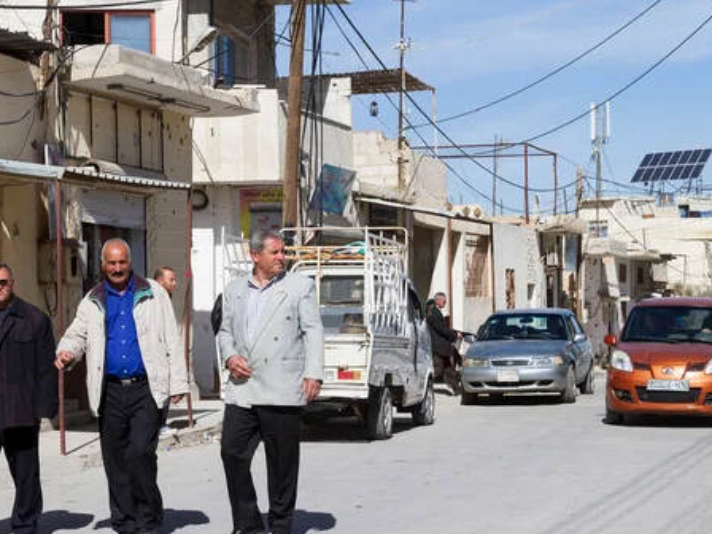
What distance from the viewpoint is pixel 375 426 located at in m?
16.5

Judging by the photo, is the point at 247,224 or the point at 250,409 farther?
the point at 247,224

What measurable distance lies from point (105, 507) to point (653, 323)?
10272mm

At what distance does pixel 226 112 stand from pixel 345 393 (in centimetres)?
759

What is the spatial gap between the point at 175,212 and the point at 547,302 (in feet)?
90.1

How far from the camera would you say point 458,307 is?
3631 centimetres

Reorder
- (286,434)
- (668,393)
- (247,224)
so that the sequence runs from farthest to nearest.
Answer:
(247,224), (668,393), (286,434)

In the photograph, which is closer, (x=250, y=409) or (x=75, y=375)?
(x=250, y=409)

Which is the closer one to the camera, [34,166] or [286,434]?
[286,434]

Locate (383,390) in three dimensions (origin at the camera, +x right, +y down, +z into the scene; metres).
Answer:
(0.34, 1.52, 16.83)

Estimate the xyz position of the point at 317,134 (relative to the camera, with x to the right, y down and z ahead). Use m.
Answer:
(-0.79, -2.69, 27.64)

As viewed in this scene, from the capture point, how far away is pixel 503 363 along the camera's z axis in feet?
72.6

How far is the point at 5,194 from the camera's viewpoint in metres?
16.8

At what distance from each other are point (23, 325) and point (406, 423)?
10.8m

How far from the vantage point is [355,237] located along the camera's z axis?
1116 inches

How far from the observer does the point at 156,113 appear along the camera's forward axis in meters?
21.4

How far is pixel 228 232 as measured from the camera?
25.7 metres

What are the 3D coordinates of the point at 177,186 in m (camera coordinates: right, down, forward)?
(-2.22, -1.00, 16.96)

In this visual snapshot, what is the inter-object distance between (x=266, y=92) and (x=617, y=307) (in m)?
36.7

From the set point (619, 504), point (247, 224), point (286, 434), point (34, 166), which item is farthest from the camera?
point (247, 224)

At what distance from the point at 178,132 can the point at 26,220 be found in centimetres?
532

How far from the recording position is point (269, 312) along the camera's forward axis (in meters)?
8.62

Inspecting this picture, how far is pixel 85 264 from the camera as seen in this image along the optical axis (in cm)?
1853
